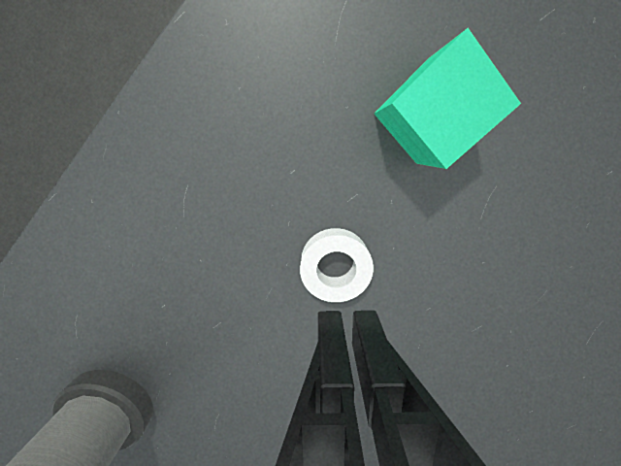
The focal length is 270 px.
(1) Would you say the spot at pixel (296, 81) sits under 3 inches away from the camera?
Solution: no
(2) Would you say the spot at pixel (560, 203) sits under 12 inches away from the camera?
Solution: yes
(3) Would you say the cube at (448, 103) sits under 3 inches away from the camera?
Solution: no
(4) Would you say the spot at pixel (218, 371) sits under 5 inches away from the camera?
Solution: no
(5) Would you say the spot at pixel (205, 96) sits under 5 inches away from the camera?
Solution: no
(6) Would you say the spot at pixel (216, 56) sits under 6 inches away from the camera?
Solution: no
